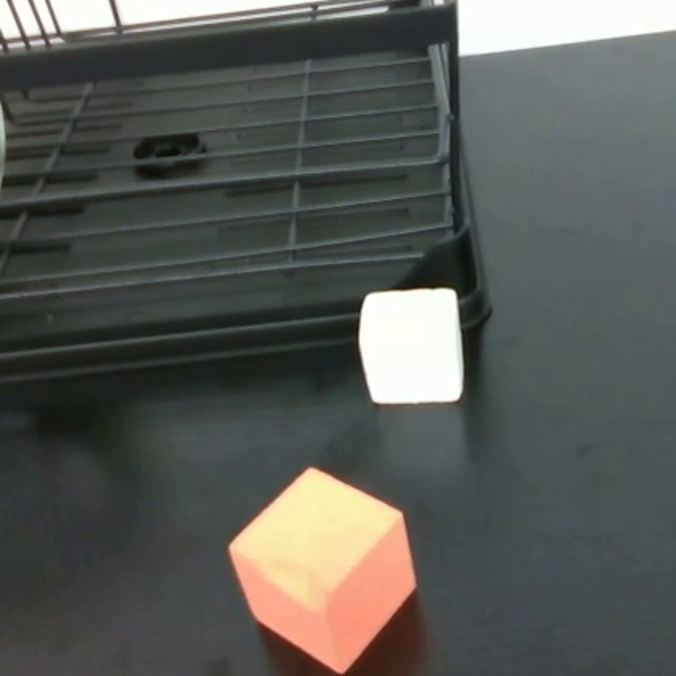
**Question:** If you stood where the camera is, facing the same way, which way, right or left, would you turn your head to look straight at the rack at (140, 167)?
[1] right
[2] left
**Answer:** 2

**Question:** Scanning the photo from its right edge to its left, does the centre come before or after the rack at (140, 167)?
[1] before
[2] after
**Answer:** 1

